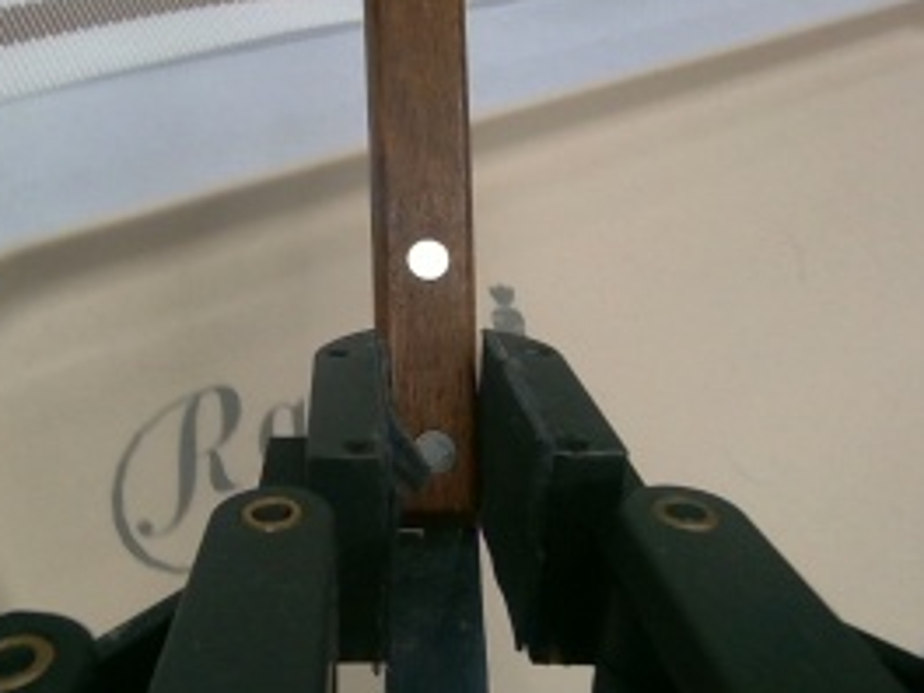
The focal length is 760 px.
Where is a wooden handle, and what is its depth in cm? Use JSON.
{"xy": [418, 232], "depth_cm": 10.0}
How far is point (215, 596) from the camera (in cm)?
6.1
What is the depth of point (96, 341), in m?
0.148
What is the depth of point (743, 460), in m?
0.181
